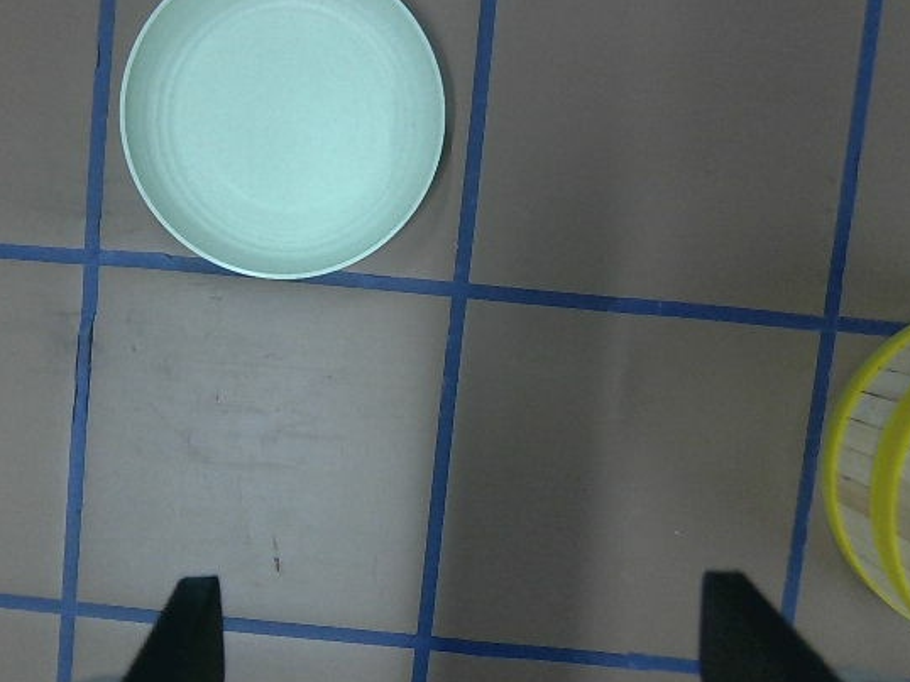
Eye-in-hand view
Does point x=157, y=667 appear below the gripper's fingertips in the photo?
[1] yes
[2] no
[1] yes
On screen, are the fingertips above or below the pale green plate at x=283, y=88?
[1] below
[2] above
[1] below
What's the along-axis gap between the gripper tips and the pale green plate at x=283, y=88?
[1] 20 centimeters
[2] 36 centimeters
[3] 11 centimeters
[2] 36 centimeters
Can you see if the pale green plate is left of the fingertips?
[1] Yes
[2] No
[1] Yes
